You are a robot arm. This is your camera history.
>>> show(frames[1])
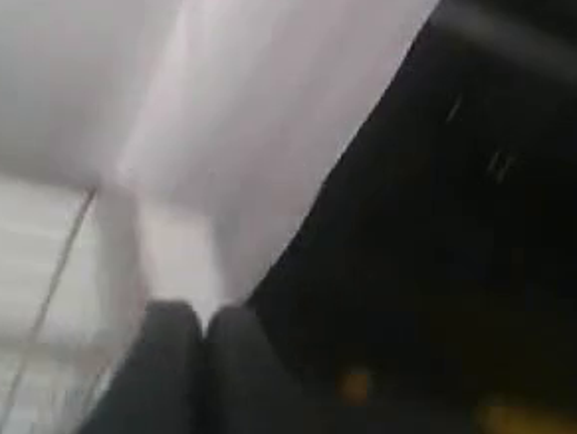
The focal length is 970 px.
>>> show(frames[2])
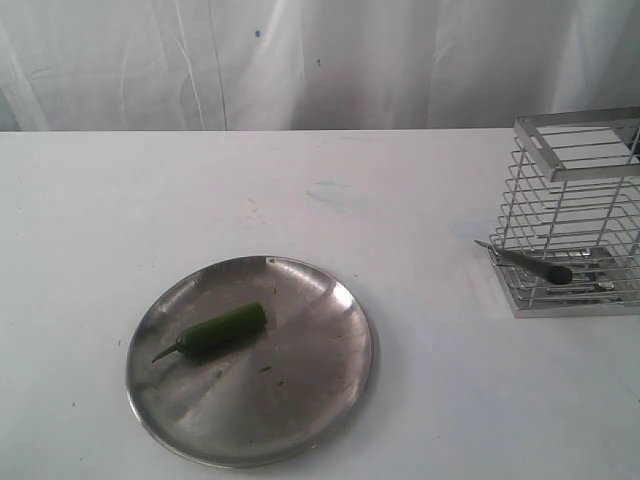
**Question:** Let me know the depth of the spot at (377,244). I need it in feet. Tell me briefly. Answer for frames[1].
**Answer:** It's 5.6 ft away.

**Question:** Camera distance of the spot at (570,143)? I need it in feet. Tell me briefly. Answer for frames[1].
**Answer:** About 5.4 ft from the camera.

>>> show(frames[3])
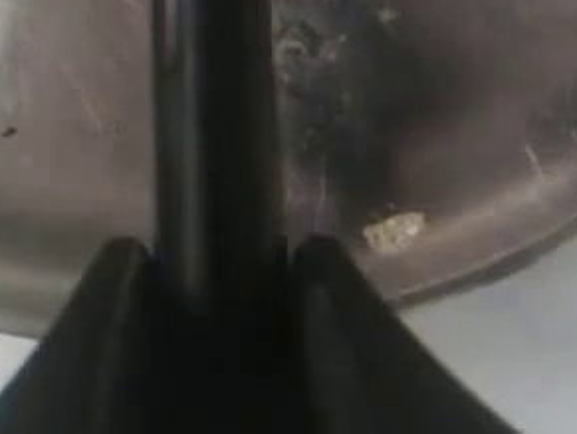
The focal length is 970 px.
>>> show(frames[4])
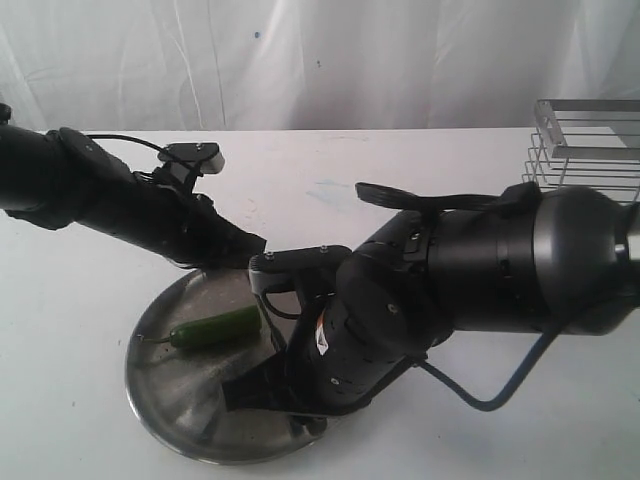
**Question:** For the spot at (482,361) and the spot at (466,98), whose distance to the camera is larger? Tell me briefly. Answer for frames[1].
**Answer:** The spot at (482,361) sits farther back.

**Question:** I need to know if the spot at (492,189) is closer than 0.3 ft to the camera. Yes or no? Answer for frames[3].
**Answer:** No

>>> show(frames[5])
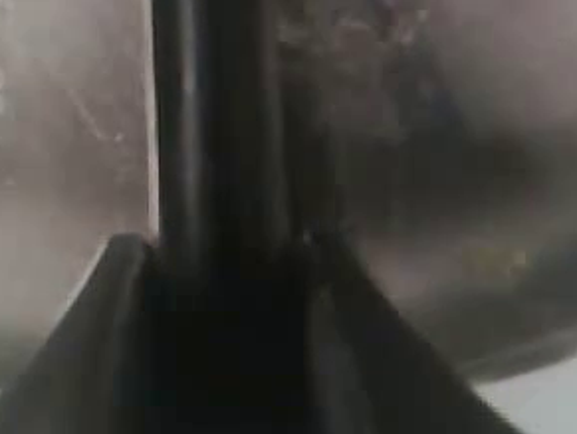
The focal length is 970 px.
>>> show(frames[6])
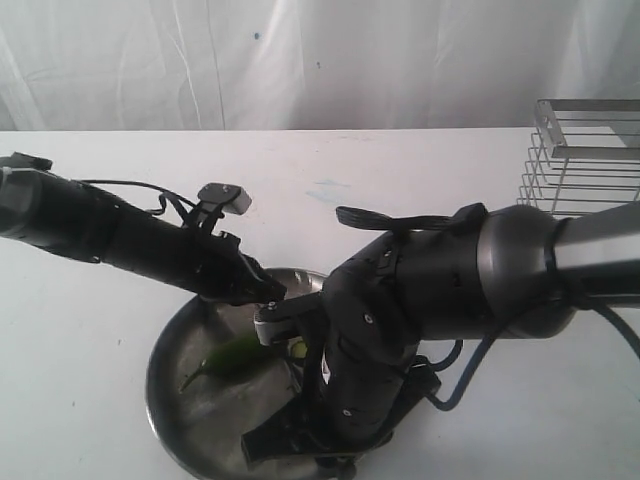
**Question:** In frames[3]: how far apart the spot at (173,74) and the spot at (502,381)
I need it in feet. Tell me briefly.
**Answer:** Somewhere around 0.3 ft.

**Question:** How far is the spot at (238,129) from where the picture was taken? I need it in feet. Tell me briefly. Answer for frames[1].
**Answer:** That's 2.6 ft.

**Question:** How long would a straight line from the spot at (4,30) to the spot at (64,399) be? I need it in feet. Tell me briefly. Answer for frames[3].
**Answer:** That's roughly 0.3 ft.

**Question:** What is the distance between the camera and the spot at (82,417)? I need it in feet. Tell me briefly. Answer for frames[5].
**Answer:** It's about 0.3 ft away.

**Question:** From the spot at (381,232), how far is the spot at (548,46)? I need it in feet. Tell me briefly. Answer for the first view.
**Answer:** Around 1.3 ft.

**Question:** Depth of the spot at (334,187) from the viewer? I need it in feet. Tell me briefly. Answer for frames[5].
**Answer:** About 0.4 ft from the camera.

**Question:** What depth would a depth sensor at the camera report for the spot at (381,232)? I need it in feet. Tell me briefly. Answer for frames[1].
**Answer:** 5.6 ft or so.

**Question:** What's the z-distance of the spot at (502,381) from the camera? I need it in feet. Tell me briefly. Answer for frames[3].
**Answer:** Approximately 0.6 ft.

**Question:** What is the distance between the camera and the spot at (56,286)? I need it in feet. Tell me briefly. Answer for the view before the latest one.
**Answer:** It's 0.5 ft away.

